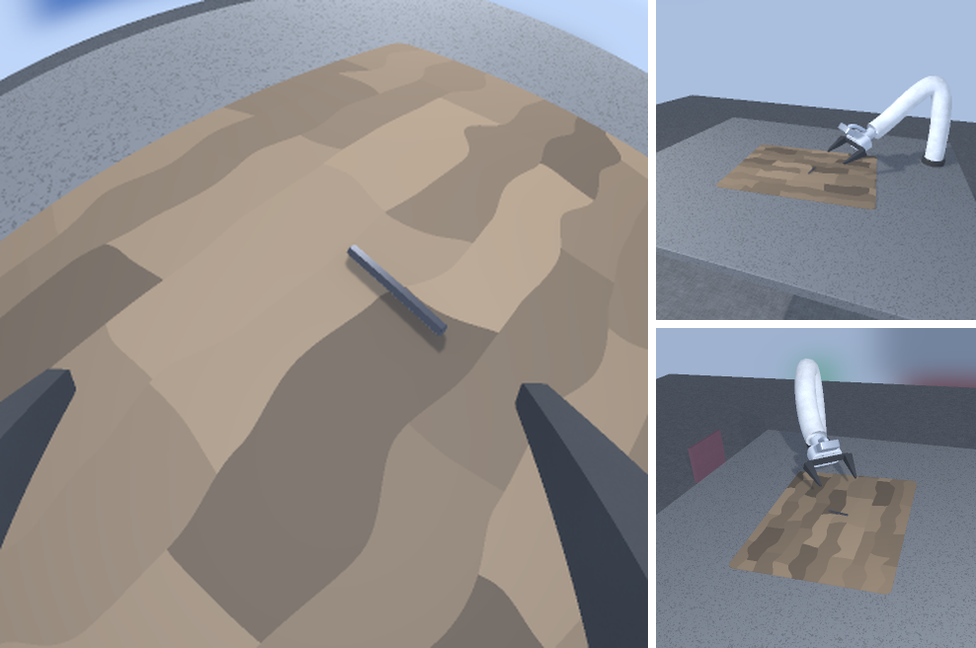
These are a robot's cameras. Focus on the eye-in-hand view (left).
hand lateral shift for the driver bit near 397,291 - Right by 0.036 m.
